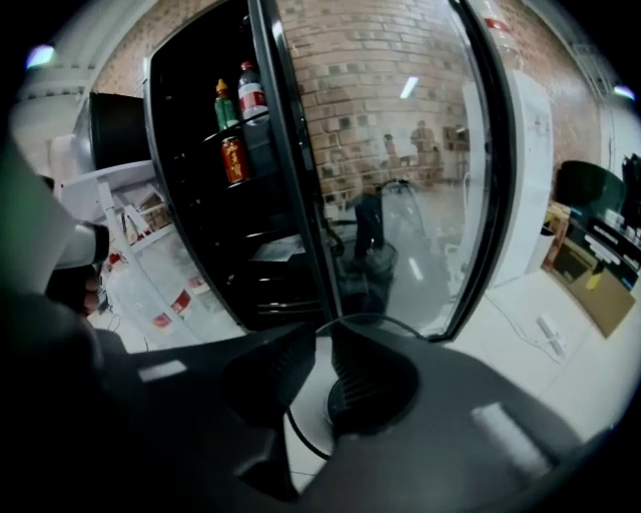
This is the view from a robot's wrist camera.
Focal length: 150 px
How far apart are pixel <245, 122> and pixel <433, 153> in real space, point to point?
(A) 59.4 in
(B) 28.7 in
B
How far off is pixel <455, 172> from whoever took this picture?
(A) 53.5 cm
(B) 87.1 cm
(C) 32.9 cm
A
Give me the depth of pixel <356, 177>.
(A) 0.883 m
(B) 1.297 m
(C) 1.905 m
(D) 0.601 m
D
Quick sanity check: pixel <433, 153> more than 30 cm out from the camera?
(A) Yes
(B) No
A
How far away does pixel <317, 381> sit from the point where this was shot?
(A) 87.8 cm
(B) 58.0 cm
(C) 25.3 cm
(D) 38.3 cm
D
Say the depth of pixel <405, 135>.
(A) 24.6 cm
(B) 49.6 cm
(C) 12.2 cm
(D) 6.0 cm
B
